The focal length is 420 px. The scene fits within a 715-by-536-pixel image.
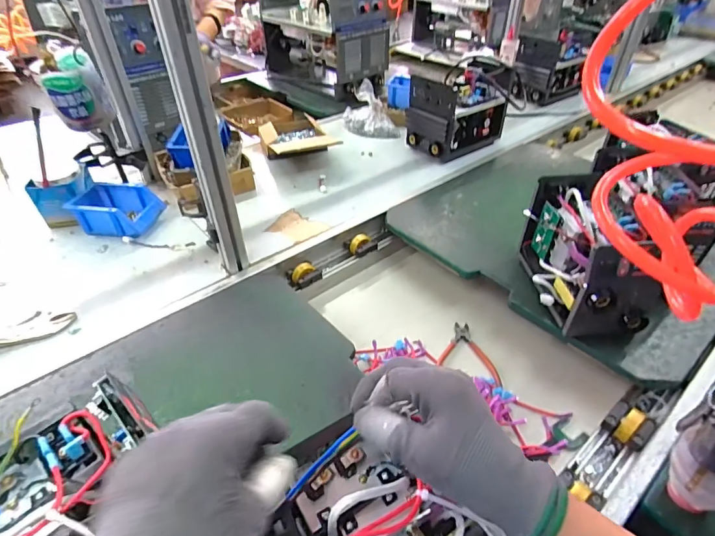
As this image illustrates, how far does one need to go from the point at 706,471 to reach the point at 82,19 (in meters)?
1.17

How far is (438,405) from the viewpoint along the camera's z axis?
0.28 metres

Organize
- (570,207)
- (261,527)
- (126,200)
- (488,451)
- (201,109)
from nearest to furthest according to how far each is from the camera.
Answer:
1. (261,527)
2. (488,451)
3. (201,109)
4. (570,207)
5. (126,200)

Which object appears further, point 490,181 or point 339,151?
point 339,151

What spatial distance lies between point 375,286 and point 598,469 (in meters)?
0.47

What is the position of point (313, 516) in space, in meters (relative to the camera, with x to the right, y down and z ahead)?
(-0.035, 0.198, 0.335)

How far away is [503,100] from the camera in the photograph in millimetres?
1110

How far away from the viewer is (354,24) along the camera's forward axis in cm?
136.8

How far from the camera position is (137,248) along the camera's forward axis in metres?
0.84

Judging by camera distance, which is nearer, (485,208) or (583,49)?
(485,208)

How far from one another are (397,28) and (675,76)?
1.32m

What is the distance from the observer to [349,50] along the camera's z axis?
54.25 inches

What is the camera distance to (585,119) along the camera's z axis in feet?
4.81

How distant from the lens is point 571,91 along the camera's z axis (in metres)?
1.45

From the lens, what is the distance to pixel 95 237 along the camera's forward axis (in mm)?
873

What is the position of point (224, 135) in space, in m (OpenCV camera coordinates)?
(-0.321, -0.319, 1.016)

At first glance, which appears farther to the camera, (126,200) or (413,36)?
(413,36)

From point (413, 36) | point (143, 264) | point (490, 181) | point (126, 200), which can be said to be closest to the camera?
point (143, 264)

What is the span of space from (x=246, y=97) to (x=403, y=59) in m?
0.87

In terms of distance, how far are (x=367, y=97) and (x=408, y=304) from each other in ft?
2.55

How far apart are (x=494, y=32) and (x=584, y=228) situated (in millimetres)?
1603

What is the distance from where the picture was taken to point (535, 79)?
1428 millimetres

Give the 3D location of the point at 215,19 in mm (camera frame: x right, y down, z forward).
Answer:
(-501, -879, 1484)
